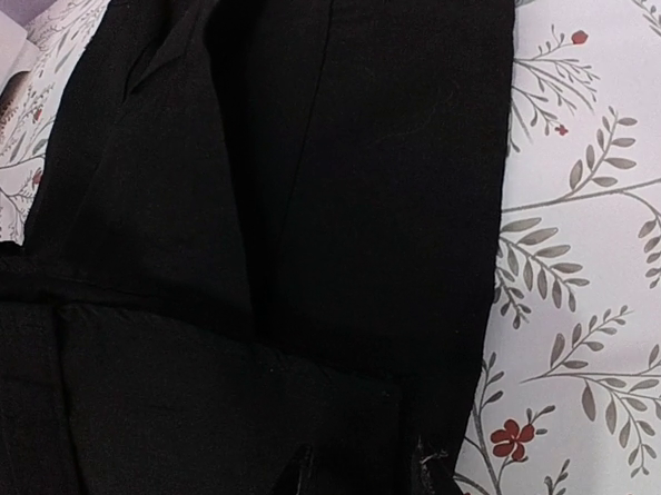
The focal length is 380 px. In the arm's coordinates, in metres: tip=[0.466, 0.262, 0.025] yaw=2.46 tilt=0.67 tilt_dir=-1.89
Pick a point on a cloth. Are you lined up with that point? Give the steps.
Cloth: pixel (597, 349)
Where the gripper would land if lowered straight down: (367, 454)
Offset right in the picture ≈ 0.067 m
Offset up in the picture ≈ 0.025 m
Picture right, in the arm's axes = (cos(yaw), sin(yaw)) = (cos(2.46), sin(2.46)) = (-0.777, 0.630)
Picture up, in the arm's axes = (-sin(yaw), cos(yaw)) = (-0.630, -0.777)
Move = offset right × picture right + offset up × picture up = 0.067 × (-0.777, 0.630) + 0.025 × (-0.630, -0.777) = (-0.068, 0.023) m
New position = tip + move = (0.466, 0.262) + (-0.068, 0.023) = (0.398, 0.285) m
Length of the move = √((-0.068)² + 0.023²) = 0.072 m
Lined up (within 0.02 m)? 0.072 ≥ 0.02, so no
